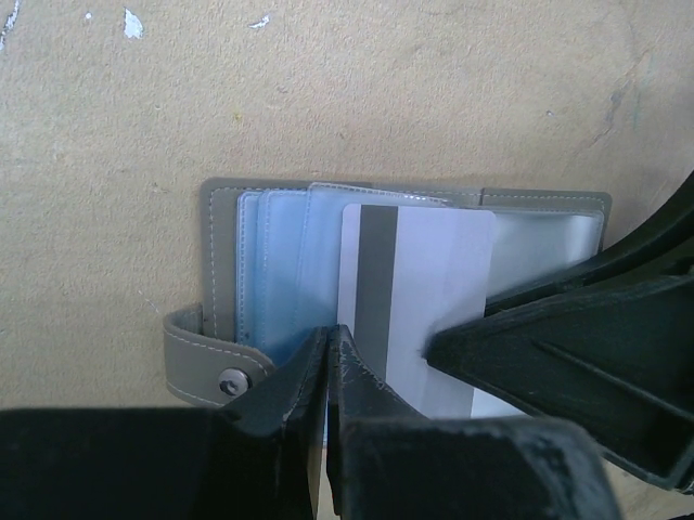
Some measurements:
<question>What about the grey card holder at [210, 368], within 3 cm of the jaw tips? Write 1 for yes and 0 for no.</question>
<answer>0</answer>
